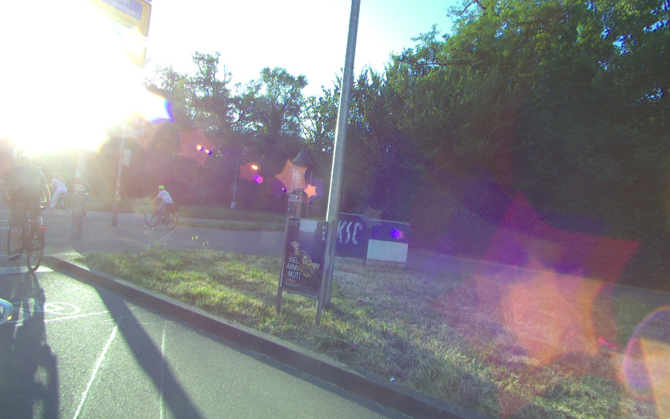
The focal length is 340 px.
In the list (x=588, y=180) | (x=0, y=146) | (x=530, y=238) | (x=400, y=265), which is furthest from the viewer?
(x=0, y=146)

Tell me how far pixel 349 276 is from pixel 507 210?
32.0ft

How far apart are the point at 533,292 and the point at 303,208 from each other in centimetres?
1669

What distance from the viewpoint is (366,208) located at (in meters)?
18.6

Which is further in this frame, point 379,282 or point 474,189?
point 474,189

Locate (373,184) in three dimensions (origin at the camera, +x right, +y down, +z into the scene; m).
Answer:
(1.89, -1.71, 17.56)

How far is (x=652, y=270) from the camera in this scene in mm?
11559

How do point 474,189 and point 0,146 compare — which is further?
point 0,146

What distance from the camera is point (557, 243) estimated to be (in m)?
13.5

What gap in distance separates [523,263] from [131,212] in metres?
22.1

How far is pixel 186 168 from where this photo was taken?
133 ft

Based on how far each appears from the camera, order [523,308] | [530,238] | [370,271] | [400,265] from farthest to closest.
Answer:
[530,238] > [400,265] > [370,271] > [523,308]

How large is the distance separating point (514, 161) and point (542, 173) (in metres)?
1.86

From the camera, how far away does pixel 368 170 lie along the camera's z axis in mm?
16309

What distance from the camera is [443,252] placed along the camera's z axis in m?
15.5

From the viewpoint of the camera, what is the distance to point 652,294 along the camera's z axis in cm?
1075

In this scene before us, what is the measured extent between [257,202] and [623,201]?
153 feet

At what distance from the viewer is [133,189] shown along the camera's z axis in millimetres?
44562

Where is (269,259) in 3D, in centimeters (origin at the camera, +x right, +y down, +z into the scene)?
(-163, 97, 841)

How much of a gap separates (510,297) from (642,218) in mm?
8934

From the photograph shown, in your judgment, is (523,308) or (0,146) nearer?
(523,308)

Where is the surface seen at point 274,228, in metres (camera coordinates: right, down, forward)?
(-3.56, 0.56, 19.79)

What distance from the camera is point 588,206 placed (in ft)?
43.2
